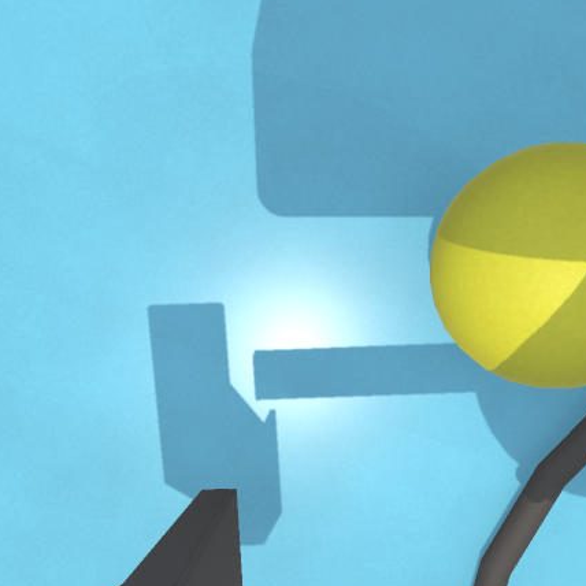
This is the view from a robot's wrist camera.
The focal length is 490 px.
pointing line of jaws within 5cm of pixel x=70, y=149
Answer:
no
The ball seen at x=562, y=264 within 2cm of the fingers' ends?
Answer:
no
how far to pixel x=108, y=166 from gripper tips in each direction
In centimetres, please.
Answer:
left by 8.1cm, then up by 7.1cm, then forward by 1.2cm
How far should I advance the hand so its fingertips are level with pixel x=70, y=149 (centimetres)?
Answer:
about 1.1cm
